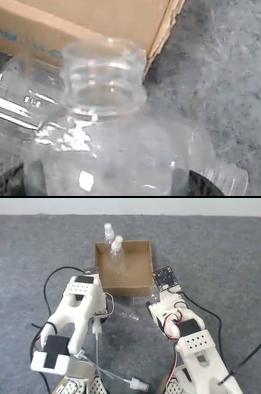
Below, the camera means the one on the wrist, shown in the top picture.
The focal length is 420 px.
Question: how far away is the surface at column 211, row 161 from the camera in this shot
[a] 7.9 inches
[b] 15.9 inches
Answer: [a] 7.9 inches

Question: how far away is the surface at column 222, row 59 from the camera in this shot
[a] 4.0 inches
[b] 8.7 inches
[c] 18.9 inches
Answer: [b] 8.7 inches

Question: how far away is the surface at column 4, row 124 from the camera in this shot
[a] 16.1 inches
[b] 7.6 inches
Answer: [b] 7.6 inches

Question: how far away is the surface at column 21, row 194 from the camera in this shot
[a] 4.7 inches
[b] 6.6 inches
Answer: [a] 4.7 inches

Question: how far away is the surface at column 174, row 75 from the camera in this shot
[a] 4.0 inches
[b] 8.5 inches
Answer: [b] 8.5 inches

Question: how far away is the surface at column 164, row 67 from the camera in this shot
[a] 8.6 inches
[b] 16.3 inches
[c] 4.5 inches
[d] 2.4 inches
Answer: [a] 8.6 inches

